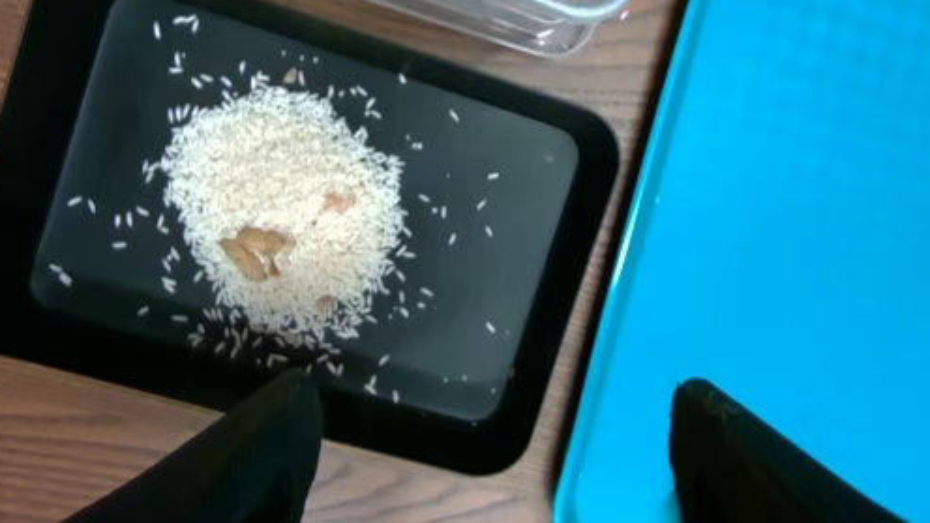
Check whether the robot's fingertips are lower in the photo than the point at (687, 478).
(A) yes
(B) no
B
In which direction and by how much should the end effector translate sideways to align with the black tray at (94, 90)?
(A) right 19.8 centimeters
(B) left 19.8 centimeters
B
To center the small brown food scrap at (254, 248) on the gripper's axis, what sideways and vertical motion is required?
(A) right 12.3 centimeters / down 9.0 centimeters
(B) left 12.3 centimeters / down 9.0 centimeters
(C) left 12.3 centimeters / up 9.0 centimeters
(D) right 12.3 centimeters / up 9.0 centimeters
B
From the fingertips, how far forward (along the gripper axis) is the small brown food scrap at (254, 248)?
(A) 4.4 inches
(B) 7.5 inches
B
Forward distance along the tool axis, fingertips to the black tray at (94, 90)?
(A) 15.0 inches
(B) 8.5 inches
B
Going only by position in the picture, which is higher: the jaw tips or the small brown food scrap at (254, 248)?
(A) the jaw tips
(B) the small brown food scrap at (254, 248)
B
